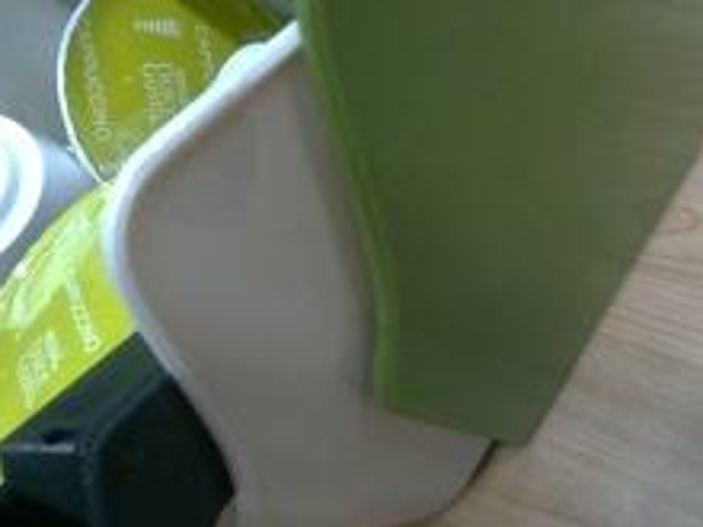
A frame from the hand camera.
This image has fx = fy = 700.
**Question:** Guess how far pixel (132, 113) is from the lens. I need it in mm.
**Answer:** 171

**Question:** How far is pixel (321, 36) away from pixel (563, 301)? I need it in mm.
**Answer:** 97

**Question:** Find which of pixel (279, 515) and pixel (621, 209) lies farther from the camera.
**Answer:** pixel (621, 209)

**Question:** the depth at pixel (321, 36)? I need it in mm.
**Answer:** 70

